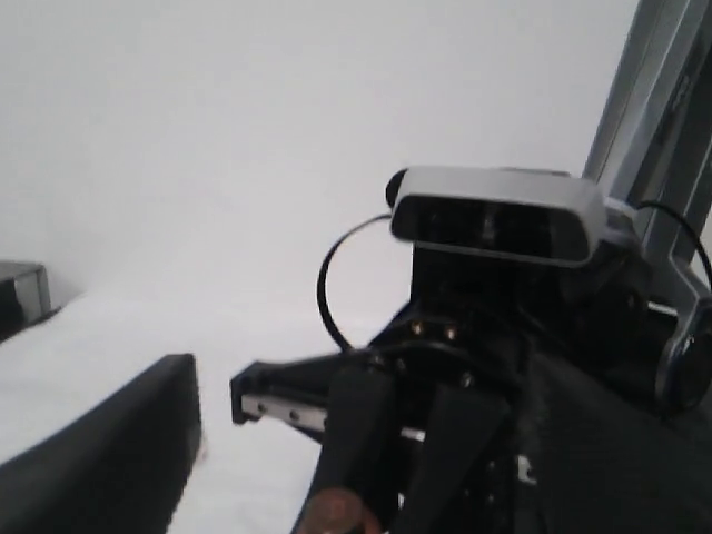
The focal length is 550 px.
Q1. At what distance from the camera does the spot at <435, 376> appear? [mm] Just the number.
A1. 195

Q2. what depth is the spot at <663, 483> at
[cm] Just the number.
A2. 7.0

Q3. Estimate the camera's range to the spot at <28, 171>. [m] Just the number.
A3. 0.804

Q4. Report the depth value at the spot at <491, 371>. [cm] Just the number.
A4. 18.9

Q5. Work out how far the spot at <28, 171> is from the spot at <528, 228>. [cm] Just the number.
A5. 82.2

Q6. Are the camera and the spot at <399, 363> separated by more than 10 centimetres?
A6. yes

